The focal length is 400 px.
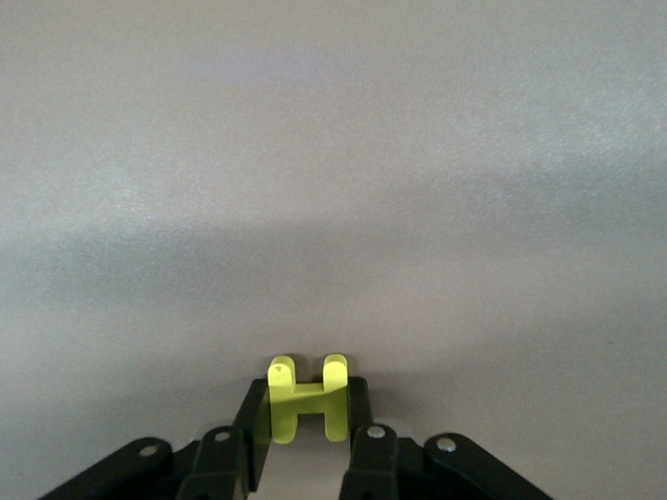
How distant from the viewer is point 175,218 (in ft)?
0.52

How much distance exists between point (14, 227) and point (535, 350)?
0.21 m

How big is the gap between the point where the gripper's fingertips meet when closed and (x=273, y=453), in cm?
2.8

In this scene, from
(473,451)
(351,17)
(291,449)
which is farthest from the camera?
(291,449)

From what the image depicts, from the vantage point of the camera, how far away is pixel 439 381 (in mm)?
155

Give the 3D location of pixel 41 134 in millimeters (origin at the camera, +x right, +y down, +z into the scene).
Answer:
(-117, -47, 159)

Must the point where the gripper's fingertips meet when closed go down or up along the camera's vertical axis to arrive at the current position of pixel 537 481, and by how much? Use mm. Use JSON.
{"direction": "down", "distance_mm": 30}

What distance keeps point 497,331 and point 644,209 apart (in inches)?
2.62

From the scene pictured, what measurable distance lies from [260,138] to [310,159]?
0.02 m

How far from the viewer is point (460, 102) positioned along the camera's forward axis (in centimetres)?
14.3

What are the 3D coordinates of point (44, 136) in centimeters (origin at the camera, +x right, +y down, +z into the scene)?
(-11.6, -4.6, 15.9)

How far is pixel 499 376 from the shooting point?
0.15 m

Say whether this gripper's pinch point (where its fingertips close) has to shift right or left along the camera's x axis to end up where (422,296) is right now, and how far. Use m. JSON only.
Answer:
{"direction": "right", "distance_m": 0.043}

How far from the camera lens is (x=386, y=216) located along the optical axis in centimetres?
15.0

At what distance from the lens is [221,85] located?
0.493 feet

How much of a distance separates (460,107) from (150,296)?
0.14 meters

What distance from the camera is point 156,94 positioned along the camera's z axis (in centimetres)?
15.3

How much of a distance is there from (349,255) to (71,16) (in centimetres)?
14.0

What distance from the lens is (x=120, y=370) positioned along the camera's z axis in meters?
0.17

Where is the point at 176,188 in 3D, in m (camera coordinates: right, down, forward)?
(-0.062, -0.025, 0.156)

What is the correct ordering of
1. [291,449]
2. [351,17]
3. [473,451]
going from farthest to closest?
[291,449] > [351,17] > [473,451]

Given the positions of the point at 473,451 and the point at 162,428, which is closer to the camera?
the point at 473,451

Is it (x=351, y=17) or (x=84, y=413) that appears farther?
(x=84, y=413)

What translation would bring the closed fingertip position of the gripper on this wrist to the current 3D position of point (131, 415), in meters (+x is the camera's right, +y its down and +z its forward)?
(-0.076, 0.010, 0.006)

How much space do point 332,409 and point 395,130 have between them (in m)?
0.11

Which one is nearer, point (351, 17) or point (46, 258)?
point (351, 17)

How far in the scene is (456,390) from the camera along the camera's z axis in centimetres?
15.5
